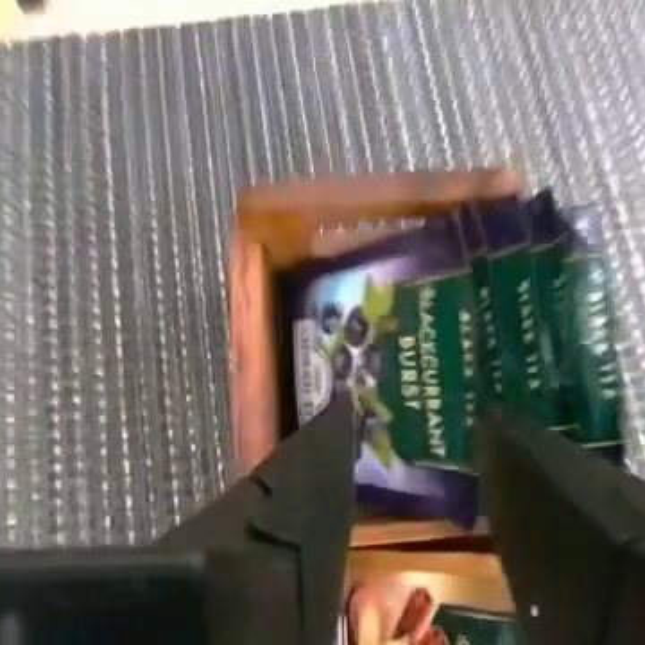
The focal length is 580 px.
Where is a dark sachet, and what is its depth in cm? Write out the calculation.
Position in the image: (384, 328)
Endpoints: (376, 242), (398, 515)
Size in the image = √((398 - 376)² + (515 - 242)²) = 274 px
True size ≈ 6.5 cm
Depth = focal length × true size / size in the image = 580 × 6.5 / 274 = 13.8 cm
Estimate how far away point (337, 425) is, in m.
0.093
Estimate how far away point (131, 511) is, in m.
0.178
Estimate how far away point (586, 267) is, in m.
0.127
